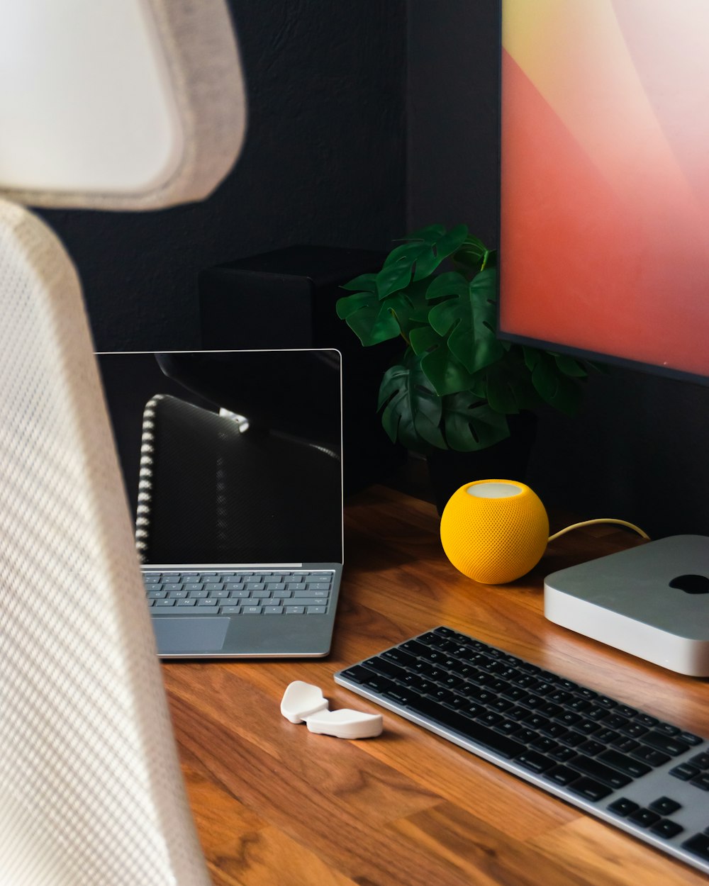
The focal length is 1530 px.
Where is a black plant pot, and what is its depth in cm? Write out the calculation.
Position in the image: (483, 461)
Edge pixels: (432, 485), (535, 435)
Size in pixels = √((535 − 432)² + (485 − 435)²) = 114 px
Physical size ≈ 11.2 cm
Distance from the camera = focal length × physical size ÷ size in pixels = 1530 × 11.2 ÷ 114 = 150.3 cm
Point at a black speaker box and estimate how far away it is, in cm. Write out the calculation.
Position in the image: (307, 322)
Edge pixels: (248, 258), (403, 461)
Size in pixels = √((403 − 248)² + (461 − 258)²) = 255 px
Physical size ≈ 26.9 cm
Distance from the camera = focal length × physical size ÷ size in pixels = 1530 × 26.9 ÷ 255 = 161.4 cm
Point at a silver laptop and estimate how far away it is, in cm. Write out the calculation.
Position in the image: (232, 496)
Edge pixels: (211, 353), (261, 655)
Size in pixels = √((261 − 211)² + (655 − 353)²) = 306 px
Physical size ≈ 28.4 cm
Distance from the camera = focal length × physical size ÷ size in pixels = 1530 × 28.4 ÷ 306 = 142.0 cm
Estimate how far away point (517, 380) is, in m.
1.45
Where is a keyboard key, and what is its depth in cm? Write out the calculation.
Position in the image: (469, 729)
Edge pixels: (412, 702), (521, 752)
Size in pixels = √((521 − 412)² + (752 − 702)²) = 120 px
Physical size ≈ 8.8 cm
Distance from the camera = focal length × physical size ÷ size in pixels = 1530 × 8.8 ÷ 120 = 112.2 cm
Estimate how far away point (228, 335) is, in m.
1.63
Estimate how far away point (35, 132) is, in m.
0.70
